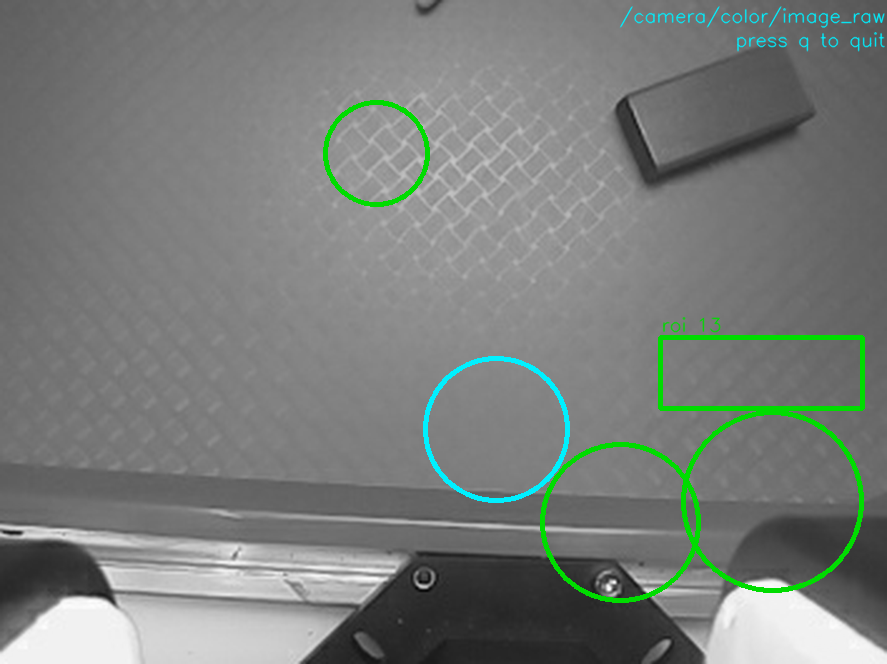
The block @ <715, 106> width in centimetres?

For the block @ <715, 106>, the width is 3.1 centimetres.

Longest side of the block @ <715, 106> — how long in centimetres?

The physical length of the block @ <715, 106> comes to roughly 7.0 centimetres.

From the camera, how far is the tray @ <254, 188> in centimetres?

The tray @ <254, 188> is at a depth of 31.5 centimetres.

